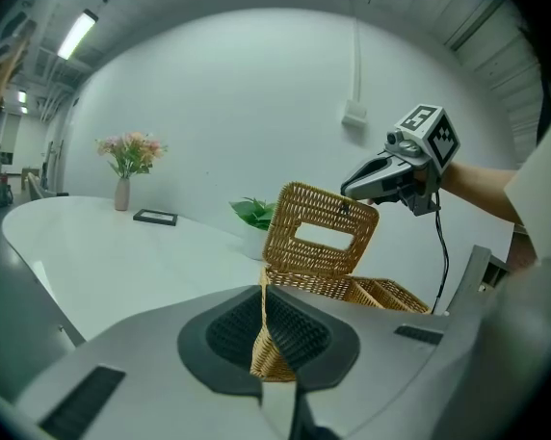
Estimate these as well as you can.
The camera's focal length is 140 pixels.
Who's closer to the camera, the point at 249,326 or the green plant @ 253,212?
That's the point at 249,326.

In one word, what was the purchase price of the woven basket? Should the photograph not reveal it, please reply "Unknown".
Unknown

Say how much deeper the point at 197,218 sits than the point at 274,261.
Depth difference is 0.367m.

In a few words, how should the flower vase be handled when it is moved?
Grasp the vase body gently, keeping it upright.

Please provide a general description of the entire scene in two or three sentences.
The photograph shows a white table against a pale wall, with a vase of flowers, a dark-framed flat object, a leafy green plant and a woven basket with a raised lid. At the right, a person's arm extends towards a handheld gripper bearing black-and-white markers, which is positioned at the lid. Another gripper occupies the foreground, and ceiling lights are visible in the room at the upper left.

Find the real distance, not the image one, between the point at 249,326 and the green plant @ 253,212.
Somewhere around 0.334m.

